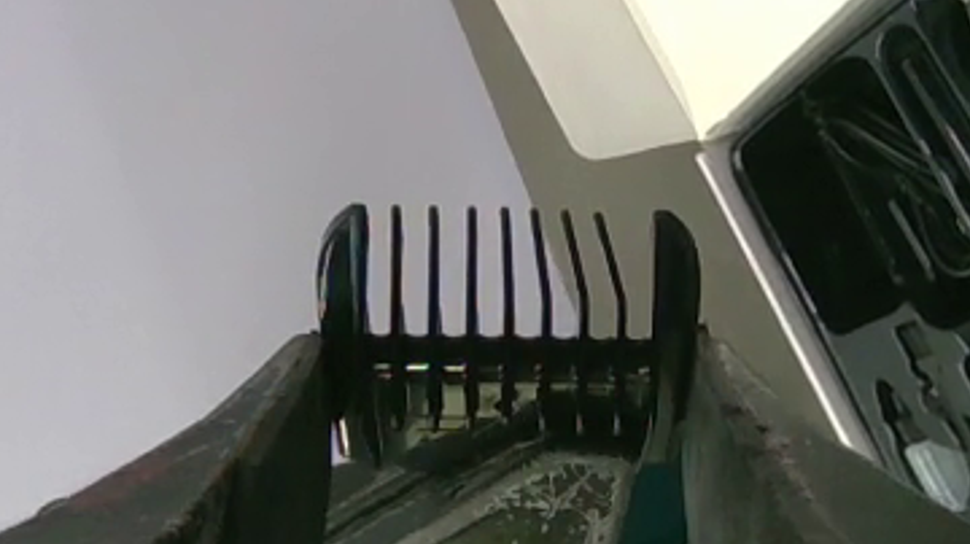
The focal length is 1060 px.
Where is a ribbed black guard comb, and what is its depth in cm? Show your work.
Location: (594, 381)
Opposite edges: (324, 333), (693, 333)
Size in the image = 693 − 324 = 369 px
True size ≈ 4.9 cm
Depth = focal length × true size ÷ size in the image = 1060 × 4.9 ÷ 369 = 14.1 cm
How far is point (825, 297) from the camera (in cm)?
45.6
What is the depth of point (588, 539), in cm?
15.6
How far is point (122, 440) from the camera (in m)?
0.74
